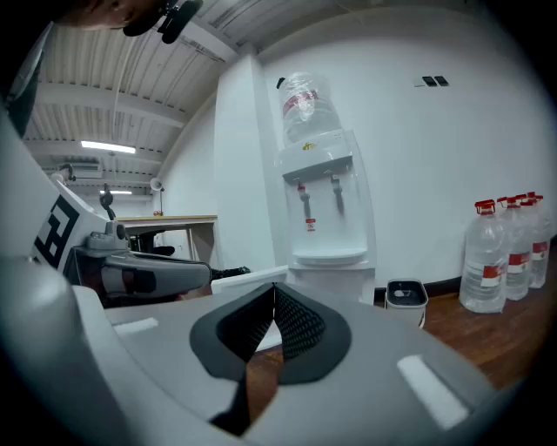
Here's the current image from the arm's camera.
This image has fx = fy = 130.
How much farther into the scene does pixel <171, 167> lie than pixel <235, 135>? 142.8 centimeters.
How far is pixel <312, 273> from me, looking through this camera? 40.6 centimeters.
need distance pixel <356, 115> to pixel <171, 167> 330.3 centimeters.
What is the direct line distance between pixel <312, 273> and pixel <235, 135>? 99.8 centimeters.
If I'm looking through this camera, how far away is pixel <350, 208>? 36.7 centimeters.
Pixel <314, 130> vs pixel <356, 115>, which is nearer the lens? Pixel <314, 130>.
Pixel <314, 130> and pixel <350, 208>: distance? 32.0 centimeters.
